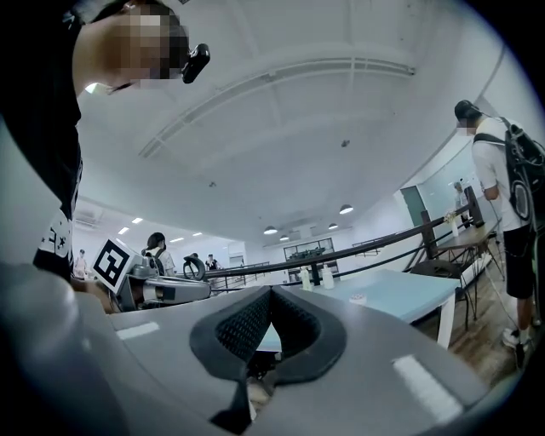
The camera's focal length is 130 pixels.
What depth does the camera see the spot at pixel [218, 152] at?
2.62m
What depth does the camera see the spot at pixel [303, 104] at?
1.94m
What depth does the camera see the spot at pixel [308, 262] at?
1.23m
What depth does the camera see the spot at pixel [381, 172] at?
3.33m
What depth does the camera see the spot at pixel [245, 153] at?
2.87m
